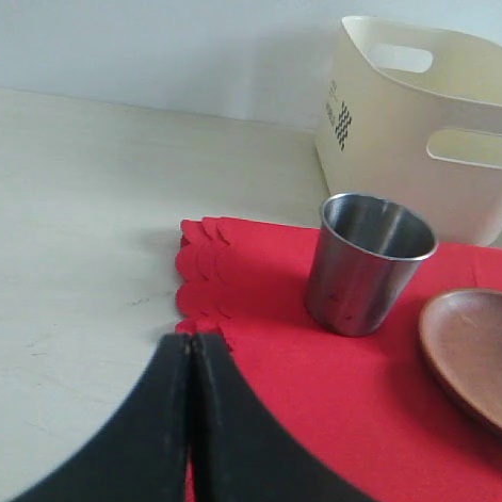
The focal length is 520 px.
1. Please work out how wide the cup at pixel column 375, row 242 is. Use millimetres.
61 millimetres
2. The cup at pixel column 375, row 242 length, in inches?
3.7 inches
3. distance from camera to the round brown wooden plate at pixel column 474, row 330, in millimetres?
362 millimetres
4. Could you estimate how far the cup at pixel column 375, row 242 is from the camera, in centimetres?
36.1 centimetres
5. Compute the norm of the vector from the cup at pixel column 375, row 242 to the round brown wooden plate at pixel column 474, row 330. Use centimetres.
9.1 centimetres
